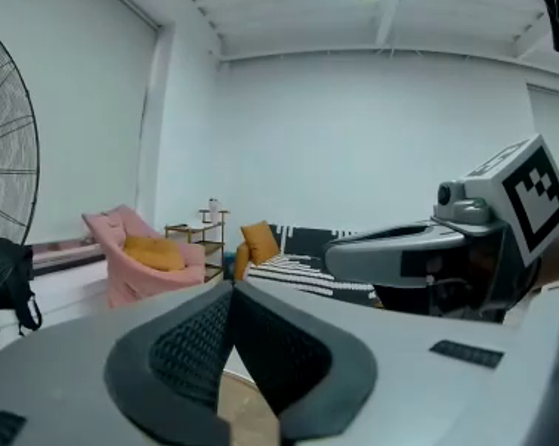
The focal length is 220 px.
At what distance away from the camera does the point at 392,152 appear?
236.5 cm

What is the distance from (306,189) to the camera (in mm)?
2528

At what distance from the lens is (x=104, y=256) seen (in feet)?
4.928

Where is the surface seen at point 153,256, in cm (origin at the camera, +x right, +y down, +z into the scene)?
(-69.4, 21.2, 114.1)

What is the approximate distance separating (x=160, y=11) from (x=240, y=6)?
0.865 m

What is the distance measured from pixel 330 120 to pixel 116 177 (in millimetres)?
2278

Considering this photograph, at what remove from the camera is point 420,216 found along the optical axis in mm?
2418

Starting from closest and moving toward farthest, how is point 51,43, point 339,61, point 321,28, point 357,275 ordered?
1. point 357,275
2. point 51,43
3. point 321,28
4. point 339,61

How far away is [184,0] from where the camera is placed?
4.450ft

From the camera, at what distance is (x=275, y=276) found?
198.8cm

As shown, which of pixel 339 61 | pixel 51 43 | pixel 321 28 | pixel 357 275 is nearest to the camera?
pixel 357 275

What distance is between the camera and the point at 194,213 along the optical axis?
229.0 centimetres

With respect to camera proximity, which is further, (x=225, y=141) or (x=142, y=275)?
(x=225, y=141)

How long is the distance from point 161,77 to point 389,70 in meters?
2.566

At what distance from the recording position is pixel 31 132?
2.303ft

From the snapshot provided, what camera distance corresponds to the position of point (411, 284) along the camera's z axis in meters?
0.149

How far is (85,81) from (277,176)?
208.2 cm

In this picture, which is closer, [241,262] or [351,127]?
[241,262]

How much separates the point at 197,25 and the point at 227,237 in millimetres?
2503

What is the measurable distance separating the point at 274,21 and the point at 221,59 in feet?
2.794

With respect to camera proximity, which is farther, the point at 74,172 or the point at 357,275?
the point at 74,172

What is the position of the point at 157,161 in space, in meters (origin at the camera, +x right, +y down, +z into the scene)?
(-1.001, -0.484, 1.608)

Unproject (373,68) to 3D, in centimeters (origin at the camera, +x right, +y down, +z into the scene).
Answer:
(121.0, -176.2, 223.7)
